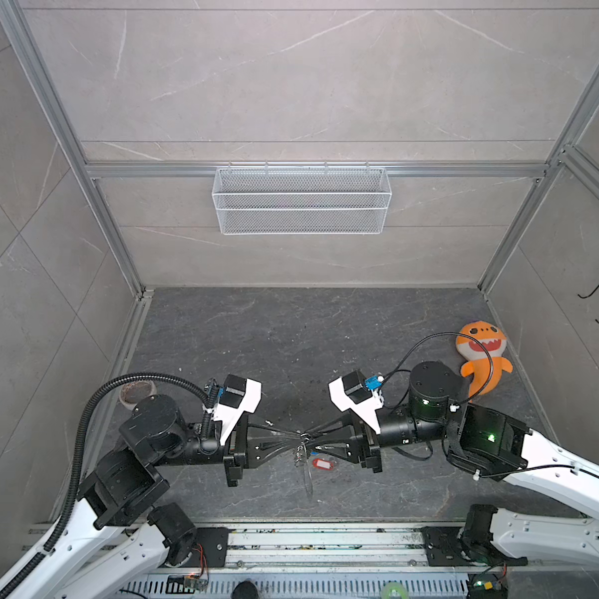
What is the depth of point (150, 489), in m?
0.460
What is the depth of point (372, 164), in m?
0.922
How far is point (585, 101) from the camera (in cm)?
80.8
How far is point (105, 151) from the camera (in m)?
0.907
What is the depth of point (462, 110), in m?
0.839
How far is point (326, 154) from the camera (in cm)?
91.4
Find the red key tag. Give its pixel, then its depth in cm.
(320, 463), 85.8 cm
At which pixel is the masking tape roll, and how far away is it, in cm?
(133, 392), 98.2 cm
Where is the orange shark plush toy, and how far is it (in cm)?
(482, 344), 98.2 cm
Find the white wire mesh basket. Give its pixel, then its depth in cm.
(243, 205), 95.2 cm
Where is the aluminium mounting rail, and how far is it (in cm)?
(278, 547), 76.3 cm
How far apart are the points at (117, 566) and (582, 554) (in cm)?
69.0
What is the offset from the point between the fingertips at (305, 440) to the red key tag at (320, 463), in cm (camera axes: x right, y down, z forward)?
4.3, 16.3, 32.3
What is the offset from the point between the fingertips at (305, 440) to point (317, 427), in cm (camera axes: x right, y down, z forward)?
1.7, -2.0, -0.3
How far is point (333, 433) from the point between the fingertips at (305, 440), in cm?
5.0
